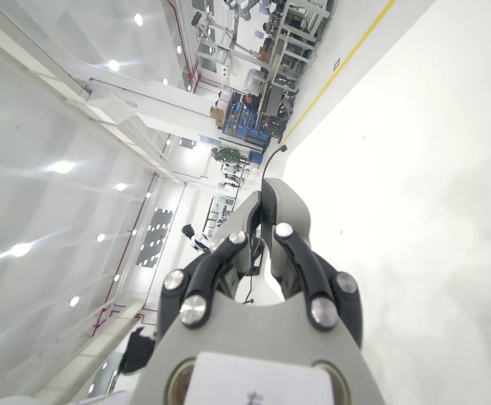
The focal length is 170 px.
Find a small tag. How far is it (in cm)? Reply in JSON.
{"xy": [222, 379], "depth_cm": 4.3}
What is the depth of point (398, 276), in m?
0.222
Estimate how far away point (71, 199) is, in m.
4.543
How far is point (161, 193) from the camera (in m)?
7.272
